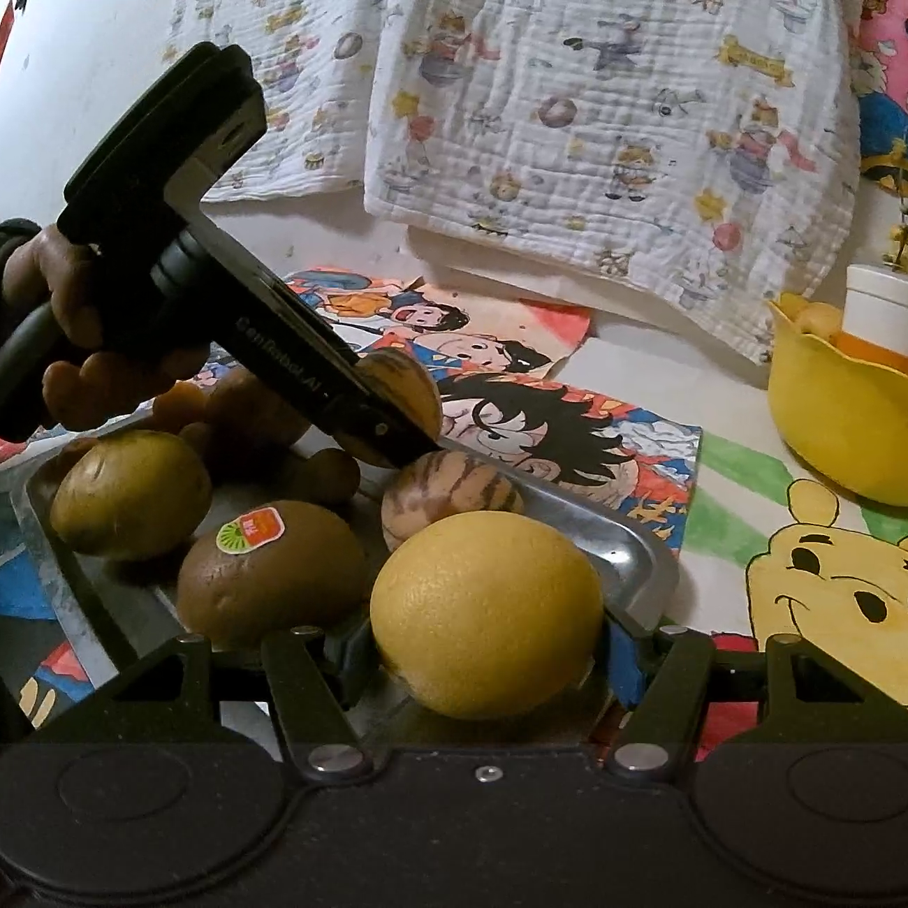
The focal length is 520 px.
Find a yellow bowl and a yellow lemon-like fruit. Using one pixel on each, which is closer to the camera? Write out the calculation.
Yellow bowl: pixel (869, 427), depth ≈ 25.8 cm
Yellow lemon-like fruit: pixel (489, 606), depth ≈ 10.7 cm
Compare the depths: 10.7 < 25.8
Closer to the camera: yellow lemon-like fruit
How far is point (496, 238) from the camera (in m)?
0.465
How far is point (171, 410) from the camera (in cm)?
25.6
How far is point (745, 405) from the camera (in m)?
0.409
